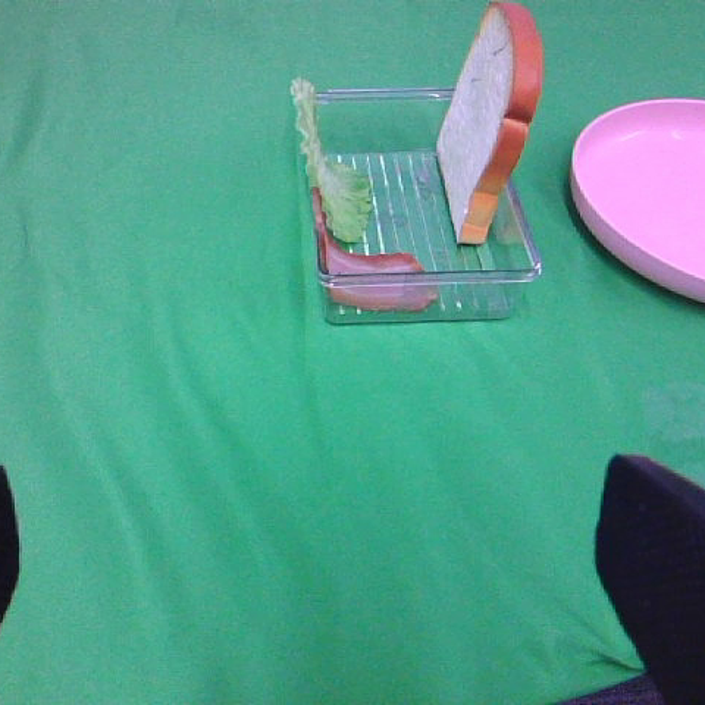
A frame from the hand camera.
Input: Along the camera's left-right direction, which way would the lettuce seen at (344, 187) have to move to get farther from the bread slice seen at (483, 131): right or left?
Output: left
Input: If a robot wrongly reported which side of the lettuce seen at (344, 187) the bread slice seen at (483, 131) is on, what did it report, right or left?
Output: left
